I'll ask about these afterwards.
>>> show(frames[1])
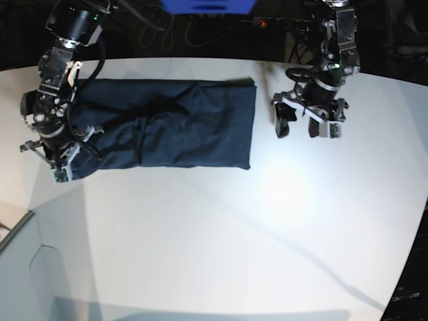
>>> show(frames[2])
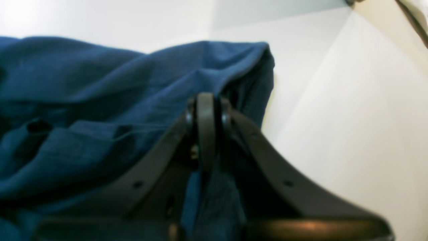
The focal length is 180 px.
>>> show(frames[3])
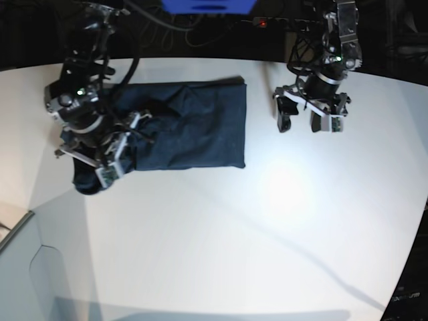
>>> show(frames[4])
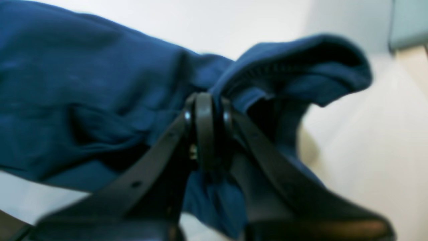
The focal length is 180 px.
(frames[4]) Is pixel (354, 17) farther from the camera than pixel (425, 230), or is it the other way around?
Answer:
pixel (425, 230)
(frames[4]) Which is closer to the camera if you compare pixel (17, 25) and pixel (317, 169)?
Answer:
pixel (17, 25)
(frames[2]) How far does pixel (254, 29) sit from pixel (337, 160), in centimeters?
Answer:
about 18.7cm
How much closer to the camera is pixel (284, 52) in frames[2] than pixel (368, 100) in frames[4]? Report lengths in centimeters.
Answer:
9.4cm
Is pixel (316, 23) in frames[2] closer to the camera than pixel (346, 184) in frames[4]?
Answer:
yes
